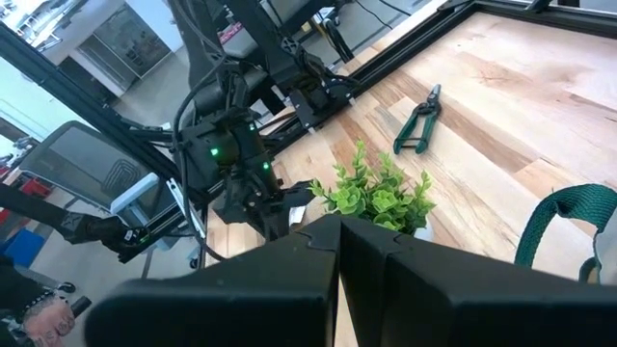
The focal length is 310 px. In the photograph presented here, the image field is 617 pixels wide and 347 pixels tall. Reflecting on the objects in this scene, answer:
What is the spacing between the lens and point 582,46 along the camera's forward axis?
0.434m

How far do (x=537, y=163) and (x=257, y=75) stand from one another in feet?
2.612

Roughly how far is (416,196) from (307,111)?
0.444 metres

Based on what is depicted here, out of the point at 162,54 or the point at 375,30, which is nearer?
the point at 375,30

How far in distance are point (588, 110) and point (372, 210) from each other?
0.310 metres

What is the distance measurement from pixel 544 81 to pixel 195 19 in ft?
1.594

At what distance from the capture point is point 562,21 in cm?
47.4

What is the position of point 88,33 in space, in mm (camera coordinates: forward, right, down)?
(3983, -2831, -1819)

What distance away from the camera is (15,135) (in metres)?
3.420

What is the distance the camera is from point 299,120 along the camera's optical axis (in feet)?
2.355

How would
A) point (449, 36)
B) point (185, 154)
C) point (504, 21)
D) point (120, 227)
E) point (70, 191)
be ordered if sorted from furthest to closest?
point (70, 191)
point (120, 227)
point (449, 36)
point (504, 21)
point (185, 154)

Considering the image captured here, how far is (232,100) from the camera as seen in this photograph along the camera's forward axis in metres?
0.418

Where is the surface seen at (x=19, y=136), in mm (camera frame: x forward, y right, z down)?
(3431, -3189, -429)

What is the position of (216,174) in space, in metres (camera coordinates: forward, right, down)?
(0.390, -0.115, -0.001)

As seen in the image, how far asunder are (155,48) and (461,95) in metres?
4.769

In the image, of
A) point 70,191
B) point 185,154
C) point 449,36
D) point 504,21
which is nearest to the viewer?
point 185,154

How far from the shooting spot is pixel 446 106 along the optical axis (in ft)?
1.676

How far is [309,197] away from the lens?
1.395 feet

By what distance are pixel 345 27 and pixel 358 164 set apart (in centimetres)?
339.6

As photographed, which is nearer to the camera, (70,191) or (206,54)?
(206,54)

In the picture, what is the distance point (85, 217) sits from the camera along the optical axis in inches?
27.83

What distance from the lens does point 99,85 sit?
4.231m

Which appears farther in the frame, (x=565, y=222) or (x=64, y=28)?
(x=64, y=28)
